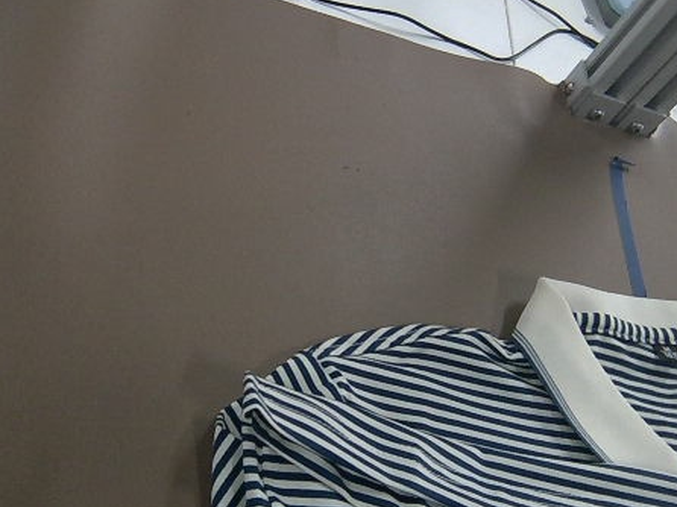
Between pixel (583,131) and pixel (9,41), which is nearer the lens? pixel (9,41)
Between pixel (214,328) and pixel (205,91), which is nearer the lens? pixel (214,328)
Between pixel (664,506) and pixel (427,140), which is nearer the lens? pixel (664,506)
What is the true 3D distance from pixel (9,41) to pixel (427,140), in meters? 0.23 m
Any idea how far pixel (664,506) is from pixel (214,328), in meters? 0.23 m
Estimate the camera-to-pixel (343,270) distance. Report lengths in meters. 0.36 m
